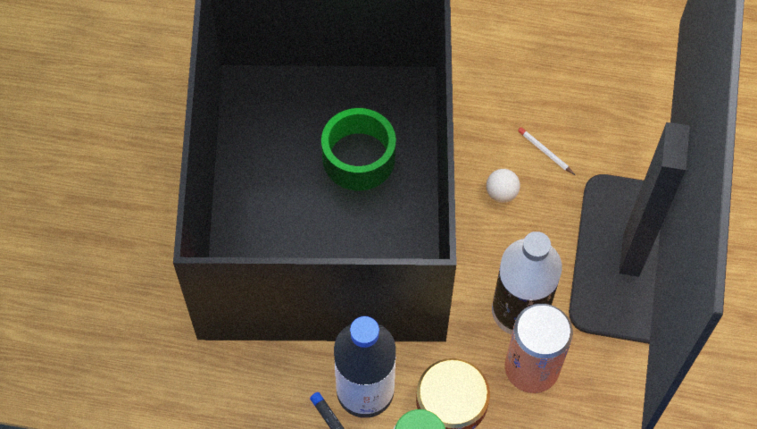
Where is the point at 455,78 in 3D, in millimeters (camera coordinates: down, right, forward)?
(-182, 103, 1762)

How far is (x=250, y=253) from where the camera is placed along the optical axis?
163.9 cm

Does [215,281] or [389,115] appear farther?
[389,115]

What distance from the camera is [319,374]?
5.153 feet

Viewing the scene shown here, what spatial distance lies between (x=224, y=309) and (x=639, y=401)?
500mm

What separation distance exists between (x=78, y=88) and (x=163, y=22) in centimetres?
15.0

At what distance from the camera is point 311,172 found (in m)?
1.692

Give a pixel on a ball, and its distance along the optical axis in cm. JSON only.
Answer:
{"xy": [503, 185], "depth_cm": 164.2}

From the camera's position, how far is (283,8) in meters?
1.652

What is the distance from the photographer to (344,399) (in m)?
1.519

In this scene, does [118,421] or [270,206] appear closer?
[118,421]

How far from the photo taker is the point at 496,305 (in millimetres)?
1567

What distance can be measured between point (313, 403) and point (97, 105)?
509 millimetres

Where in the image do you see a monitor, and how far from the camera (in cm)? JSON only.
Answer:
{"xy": [671, 208], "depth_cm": 144.8}

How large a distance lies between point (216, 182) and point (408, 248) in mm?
261

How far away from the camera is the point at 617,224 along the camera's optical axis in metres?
1.652

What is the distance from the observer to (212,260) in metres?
1.395

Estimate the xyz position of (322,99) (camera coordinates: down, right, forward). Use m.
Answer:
(-0.152, -0.074, 1.742)
